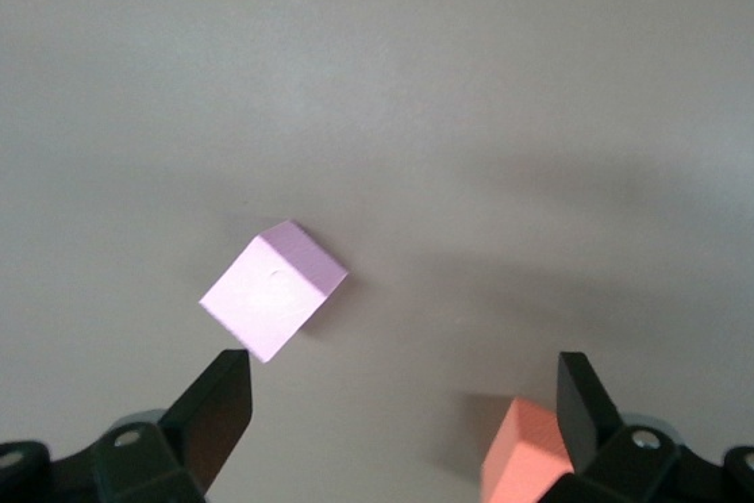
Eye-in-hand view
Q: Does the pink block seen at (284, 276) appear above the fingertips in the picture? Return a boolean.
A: true
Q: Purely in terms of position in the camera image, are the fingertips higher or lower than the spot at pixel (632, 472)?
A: higher
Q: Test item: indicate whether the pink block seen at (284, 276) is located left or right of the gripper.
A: left
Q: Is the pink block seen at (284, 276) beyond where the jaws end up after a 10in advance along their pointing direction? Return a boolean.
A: false
